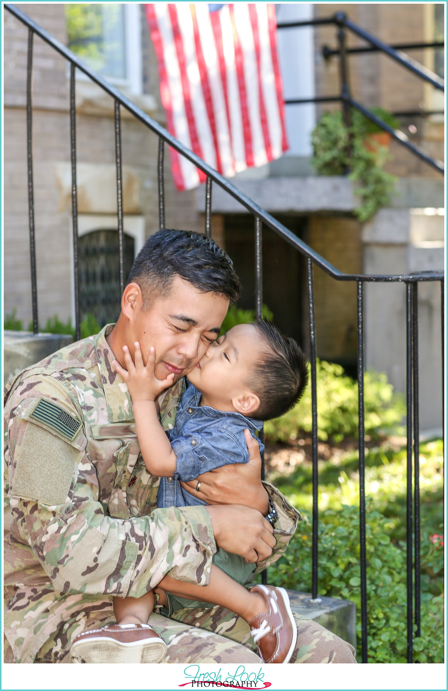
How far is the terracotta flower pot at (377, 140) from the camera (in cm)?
709.8
